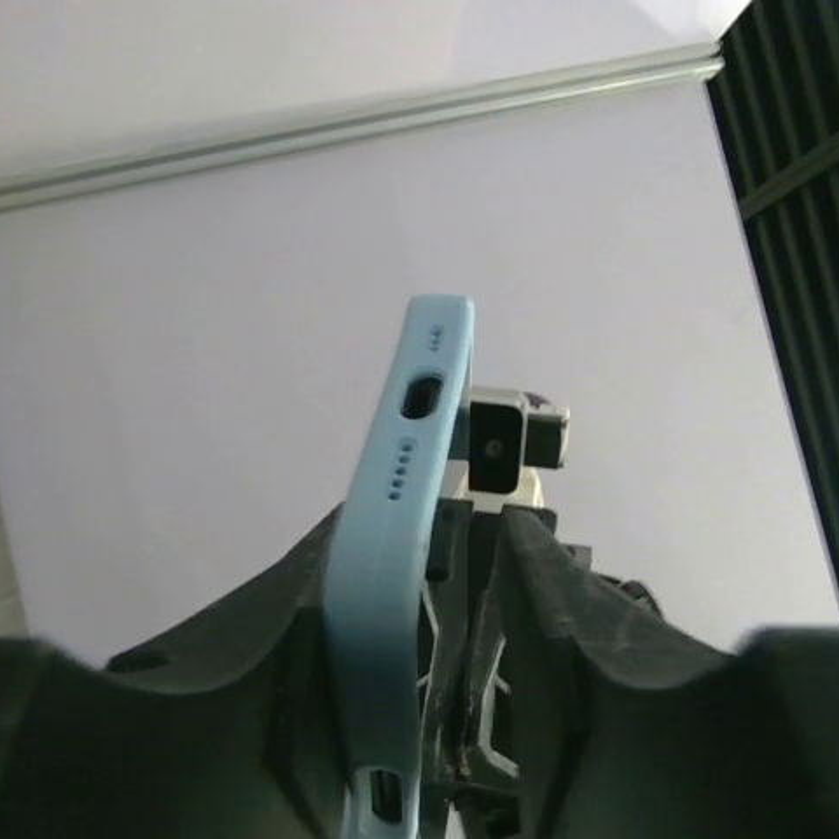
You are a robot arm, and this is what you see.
Q: Fingertips: closer than 100 millimeters to the blue case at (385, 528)? Write 1 for yes and 0 for no.
A: 1
